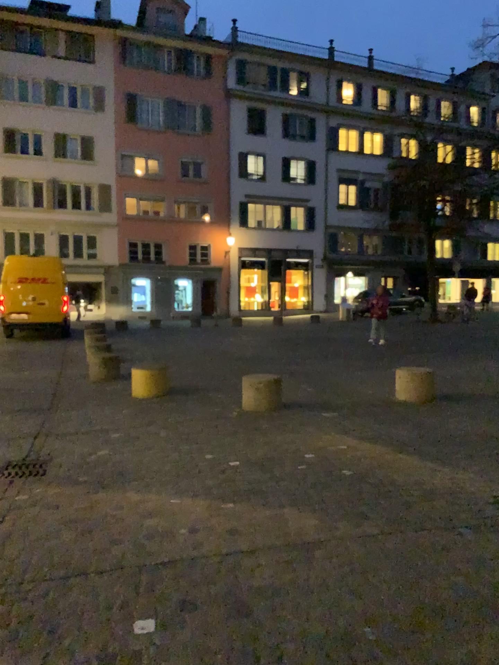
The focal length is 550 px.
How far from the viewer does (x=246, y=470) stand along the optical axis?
433 centimetres

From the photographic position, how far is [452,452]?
16.1 ft

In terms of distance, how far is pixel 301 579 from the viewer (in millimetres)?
2652

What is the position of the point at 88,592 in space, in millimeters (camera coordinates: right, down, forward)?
(-742, 1239, 2572)

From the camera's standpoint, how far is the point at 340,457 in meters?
4.65

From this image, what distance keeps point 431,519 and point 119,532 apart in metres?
1.88

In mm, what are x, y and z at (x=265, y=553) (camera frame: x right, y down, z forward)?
(88, 1206, 2932)

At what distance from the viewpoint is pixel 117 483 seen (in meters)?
4.11

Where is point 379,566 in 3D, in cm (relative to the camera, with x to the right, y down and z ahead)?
(66, 121, 278)

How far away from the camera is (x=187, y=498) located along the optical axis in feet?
12.3

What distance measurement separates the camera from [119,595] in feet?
8.33

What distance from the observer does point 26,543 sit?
3.14 metres

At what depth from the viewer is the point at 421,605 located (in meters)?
2.43

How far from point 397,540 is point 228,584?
1.04 metres
